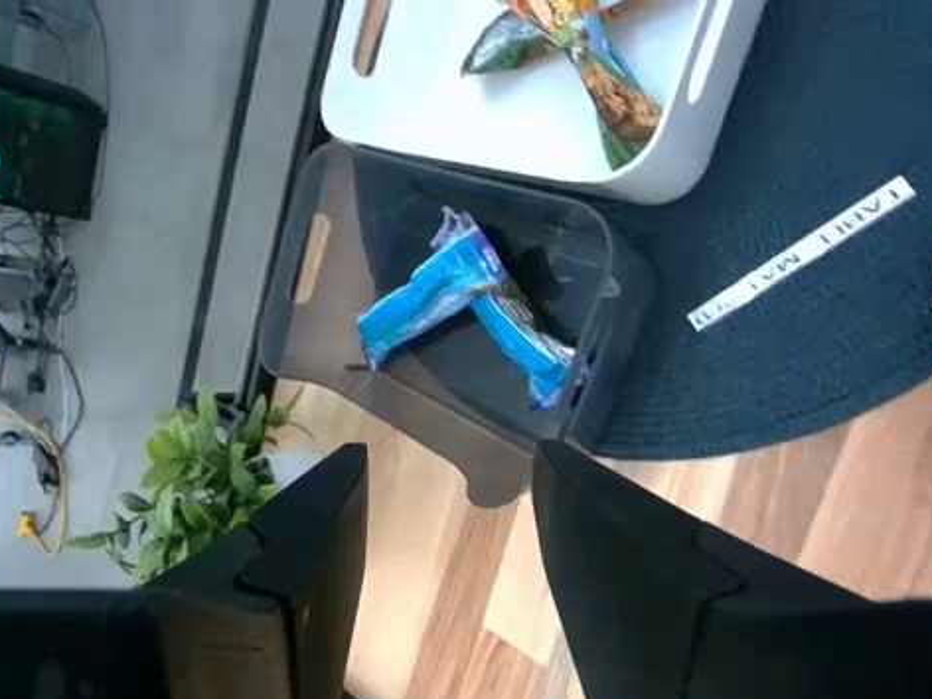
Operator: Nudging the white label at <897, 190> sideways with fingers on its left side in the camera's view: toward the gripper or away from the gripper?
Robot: Away from the gripper.
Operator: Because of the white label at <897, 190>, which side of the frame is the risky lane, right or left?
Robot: Right.
